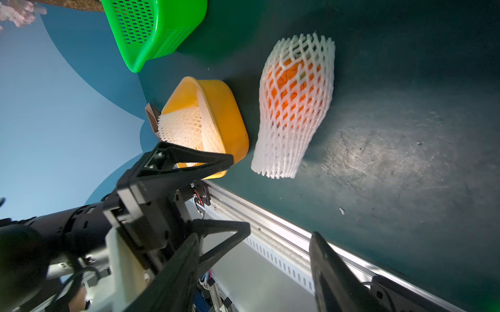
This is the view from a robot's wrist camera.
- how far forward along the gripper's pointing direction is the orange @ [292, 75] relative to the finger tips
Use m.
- 0.104m or so.
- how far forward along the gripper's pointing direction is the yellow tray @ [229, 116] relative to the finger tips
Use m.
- 0.213m or so.
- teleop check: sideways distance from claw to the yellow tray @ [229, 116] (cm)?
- Probably 3.6cm to the left.
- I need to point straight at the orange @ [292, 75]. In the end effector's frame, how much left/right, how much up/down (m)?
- The gripper should go 0.036m to the right and 0.071m up.
